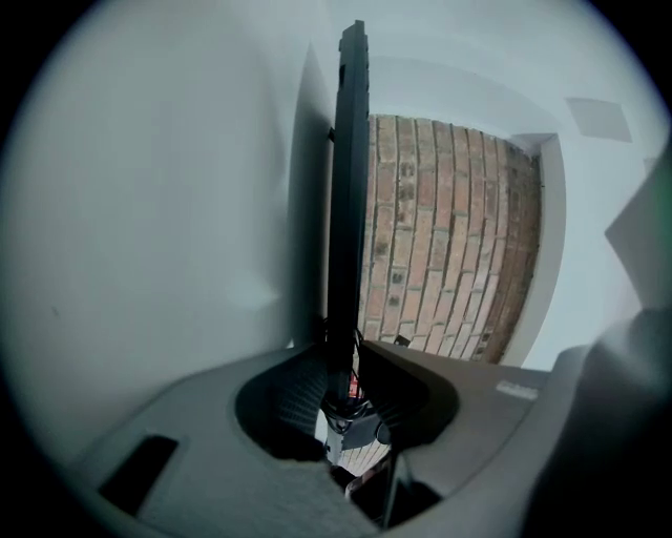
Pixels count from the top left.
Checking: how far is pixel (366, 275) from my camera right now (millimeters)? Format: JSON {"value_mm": 496}
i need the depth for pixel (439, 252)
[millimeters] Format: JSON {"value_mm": 445}
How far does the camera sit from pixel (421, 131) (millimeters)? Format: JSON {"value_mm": 372}
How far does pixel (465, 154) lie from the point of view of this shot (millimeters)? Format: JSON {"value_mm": 362}
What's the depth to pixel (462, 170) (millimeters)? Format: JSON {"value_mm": 377}
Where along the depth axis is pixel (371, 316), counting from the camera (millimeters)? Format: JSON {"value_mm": 526}
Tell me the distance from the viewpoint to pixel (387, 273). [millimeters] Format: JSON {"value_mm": 484}
